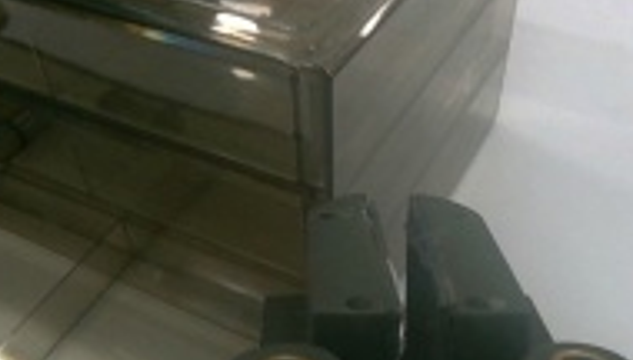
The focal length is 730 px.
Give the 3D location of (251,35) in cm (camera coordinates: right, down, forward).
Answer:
(-1.2, -2.7, 14.4)

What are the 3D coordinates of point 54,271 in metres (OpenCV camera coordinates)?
(-0.085, 0.030, 0.236)

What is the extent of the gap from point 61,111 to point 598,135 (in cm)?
19.6

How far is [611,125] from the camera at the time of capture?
28.4 cm

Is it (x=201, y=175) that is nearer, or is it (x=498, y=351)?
(x=498, y=351)

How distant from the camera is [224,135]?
6.37 inches

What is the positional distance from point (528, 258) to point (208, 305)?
0.104 m

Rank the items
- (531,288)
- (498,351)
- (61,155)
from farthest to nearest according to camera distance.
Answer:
(531,288) → (61,155) → (498,351)

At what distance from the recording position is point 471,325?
75mm

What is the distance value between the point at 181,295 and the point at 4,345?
5.4 centimetres

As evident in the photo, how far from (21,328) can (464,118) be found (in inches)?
6.09

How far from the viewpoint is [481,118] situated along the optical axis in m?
0.261

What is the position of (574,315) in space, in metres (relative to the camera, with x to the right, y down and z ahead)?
(0.079, 0.042, 0.217)

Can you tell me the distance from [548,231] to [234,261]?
11.0 cm

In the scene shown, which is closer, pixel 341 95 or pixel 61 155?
pixel 341 95

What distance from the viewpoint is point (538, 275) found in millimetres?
230

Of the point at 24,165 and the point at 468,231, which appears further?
the point at 24,165

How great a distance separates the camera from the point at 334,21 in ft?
0.477

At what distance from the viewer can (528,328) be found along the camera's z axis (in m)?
0.075

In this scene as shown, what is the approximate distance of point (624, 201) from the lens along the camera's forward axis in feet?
0.831

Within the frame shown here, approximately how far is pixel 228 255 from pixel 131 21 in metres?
0.074

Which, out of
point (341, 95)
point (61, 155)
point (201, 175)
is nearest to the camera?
point (341, 95)

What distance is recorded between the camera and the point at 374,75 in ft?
0.509
